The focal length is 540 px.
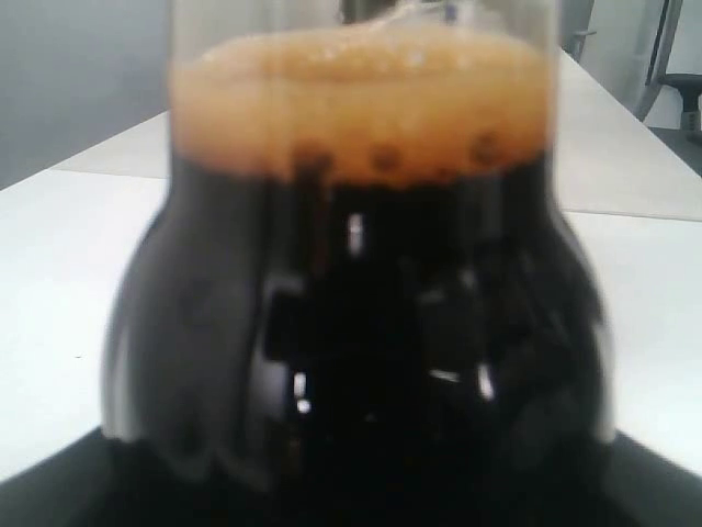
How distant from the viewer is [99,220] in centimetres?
45.7

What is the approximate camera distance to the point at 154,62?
3.963 feet

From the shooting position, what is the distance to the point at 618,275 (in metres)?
0.380

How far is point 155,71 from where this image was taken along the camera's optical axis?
3.988 ft

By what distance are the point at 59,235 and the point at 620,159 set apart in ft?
1.817

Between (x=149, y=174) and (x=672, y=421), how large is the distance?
48.5 centimetres

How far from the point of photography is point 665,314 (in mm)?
341

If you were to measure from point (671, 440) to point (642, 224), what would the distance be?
249mm

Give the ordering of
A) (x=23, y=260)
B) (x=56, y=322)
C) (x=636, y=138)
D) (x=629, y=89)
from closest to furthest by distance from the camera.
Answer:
1. (x=56, y=322)
2. (x=23, y=260)
3. (x=636, y=138)
4. (x=629, y=89)

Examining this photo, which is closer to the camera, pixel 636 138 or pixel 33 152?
pixel 636 138

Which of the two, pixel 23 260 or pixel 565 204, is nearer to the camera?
pixel 23 260

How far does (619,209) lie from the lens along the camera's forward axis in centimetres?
47.7

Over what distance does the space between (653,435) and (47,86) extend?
1.021 meters

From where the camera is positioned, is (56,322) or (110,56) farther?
(110,56)

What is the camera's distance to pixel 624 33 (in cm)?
206.7

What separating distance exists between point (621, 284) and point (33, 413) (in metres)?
0.355

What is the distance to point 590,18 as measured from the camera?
209.9 cm

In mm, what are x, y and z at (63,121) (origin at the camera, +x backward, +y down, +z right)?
(-982, -212, -515)

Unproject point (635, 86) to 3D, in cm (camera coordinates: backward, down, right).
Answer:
(-211.4, -59.2, 111.0)

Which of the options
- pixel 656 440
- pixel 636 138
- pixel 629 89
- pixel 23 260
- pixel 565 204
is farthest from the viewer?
pixel 629 89

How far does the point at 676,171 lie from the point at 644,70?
5.941 feet

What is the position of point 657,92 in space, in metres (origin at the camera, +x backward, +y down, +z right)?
(-2.016, -0.540, 1.140)

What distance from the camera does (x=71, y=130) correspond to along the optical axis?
1.003m
